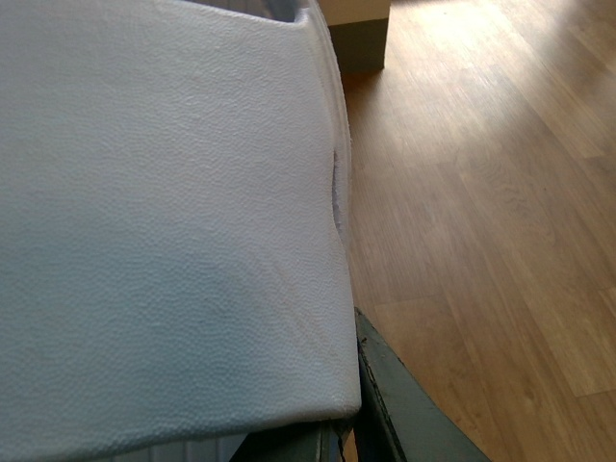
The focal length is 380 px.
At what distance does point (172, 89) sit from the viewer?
0.218 ft

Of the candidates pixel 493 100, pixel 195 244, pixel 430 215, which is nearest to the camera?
pixel 195 244

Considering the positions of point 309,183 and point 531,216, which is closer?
point 309,183

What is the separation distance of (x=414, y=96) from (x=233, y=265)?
0.862 metres

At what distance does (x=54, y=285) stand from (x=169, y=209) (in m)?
0.020

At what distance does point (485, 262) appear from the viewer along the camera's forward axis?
58.5 cm

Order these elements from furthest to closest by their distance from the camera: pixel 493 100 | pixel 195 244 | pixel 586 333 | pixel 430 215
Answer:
pixel 493 100
pixel 430 215
pixel 586 333
pixel 195 244

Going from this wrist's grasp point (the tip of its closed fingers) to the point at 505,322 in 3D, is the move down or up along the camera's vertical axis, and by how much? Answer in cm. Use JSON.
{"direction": "down", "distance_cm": 9.9}

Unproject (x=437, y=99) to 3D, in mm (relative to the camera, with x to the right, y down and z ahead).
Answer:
(279, -294, 824)

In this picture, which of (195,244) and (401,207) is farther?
(401,207)

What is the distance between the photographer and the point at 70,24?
66 mm

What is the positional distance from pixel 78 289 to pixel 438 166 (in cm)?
71.8

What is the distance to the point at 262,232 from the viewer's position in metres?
0.067

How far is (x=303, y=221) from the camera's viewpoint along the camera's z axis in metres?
0.073

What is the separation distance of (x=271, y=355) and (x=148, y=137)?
0.136 ft

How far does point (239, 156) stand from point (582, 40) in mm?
1195

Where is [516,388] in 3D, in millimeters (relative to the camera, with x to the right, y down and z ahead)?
(263, 193, 481)

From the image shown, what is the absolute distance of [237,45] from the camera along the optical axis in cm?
7.2

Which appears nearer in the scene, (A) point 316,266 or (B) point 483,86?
(A) point 316,266

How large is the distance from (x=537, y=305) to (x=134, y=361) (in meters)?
0.606

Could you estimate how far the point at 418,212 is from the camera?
648mm

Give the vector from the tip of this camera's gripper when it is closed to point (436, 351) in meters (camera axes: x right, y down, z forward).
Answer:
(0.165, 0.134, 0.414)

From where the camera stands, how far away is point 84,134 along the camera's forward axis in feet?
0.202

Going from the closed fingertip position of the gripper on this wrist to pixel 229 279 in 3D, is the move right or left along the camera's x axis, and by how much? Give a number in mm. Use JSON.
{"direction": "left", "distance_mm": 21}

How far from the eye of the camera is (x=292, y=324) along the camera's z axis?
0.217 feet

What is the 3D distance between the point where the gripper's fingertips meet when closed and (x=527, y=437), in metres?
0.483

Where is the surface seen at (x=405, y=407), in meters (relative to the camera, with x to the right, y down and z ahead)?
(0.016, 0.029, 0.064)
